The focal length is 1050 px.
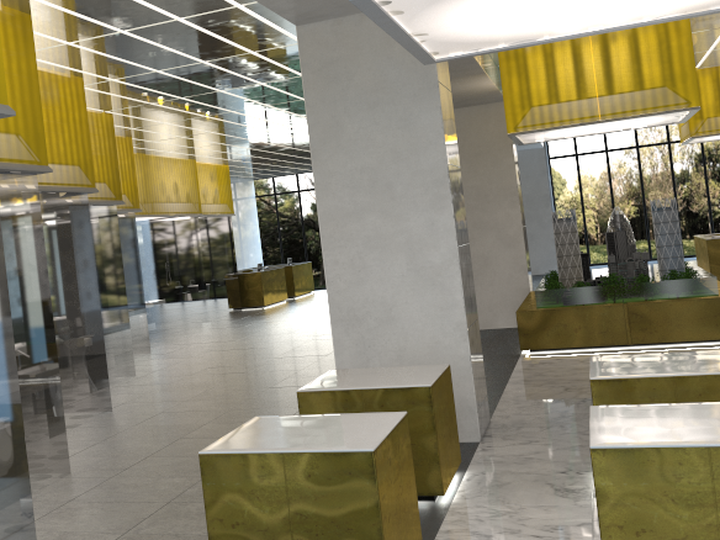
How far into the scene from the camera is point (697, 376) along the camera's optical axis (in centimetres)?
1021

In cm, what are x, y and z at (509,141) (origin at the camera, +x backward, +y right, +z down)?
(-2704, 336, -306)

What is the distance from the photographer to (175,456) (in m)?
13.7

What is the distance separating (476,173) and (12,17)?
1633 centimetres

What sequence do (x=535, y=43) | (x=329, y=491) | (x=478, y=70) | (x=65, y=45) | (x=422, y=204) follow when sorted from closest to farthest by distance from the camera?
(x=329, y=491), (x=535, y=43), (x=422, y=204), (x=65, y=45), (x=478, y=70)

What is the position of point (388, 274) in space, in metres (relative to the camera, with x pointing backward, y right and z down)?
(-13.75, 0.32, 0.05)

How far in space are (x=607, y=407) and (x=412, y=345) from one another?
508cm

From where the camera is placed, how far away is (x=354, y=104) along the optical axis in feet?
45.0

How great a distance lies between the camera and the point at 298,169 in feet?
167

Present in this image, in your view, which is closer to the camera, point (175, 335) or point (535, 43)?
point (535, 43)

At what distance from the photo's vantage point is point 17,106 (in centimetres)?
1228

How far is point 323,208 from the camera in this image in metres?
13.8

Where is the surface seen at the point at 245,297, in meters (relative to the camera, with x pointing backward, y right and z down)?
(-43.59, -4.55, 1.14)

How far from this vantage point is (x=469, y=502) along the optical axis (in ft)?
35.3

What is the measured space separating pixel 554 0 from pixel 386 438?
3367mm

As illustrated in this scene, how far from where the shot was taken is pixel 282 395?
18.7 metres

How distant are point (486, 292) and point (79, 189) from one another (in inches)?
497

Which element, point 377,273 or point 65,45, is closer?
point 377,273

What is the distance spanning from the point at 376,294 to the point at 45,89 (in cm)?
660

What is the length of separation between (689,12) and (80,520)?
284 inches

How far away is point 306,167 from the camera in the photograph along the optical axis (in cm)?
4990

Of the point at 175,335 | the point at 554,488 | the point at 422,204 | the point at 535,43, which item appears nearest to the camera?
the point at 535,43

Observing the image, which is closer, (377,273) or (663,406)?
(663,406)
